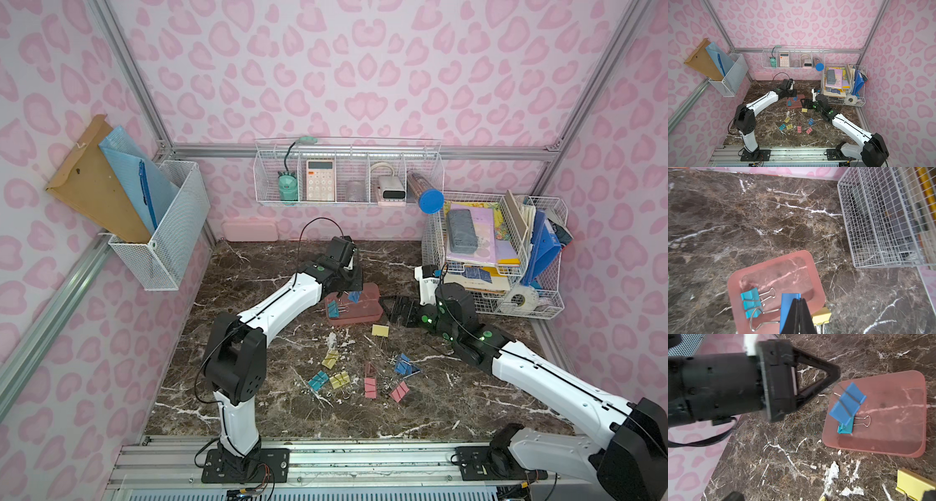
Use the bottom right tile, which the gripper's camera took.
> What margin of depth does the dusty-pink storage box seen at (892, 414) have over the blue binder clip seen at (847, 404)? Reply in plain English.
Roughly 6.2 centimetres.
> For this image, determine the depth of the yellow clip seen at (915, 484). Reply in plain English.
Around 24.1 centimetres.
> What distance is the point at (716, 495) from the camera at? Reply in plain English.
It's roughly 62.5 centimetres from the lens.
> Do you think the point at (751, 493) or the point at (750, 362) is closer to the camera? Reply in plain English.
The point at (750, 362).
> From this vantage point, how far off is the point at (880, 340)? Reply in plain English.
39.6 centimetres, roughly.
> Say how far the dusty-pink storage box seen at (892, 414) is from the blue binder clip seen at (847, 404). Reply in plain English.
Best guess: 11.8 centimetres.
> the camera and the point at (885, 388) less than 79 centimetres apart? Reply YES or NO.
YES.
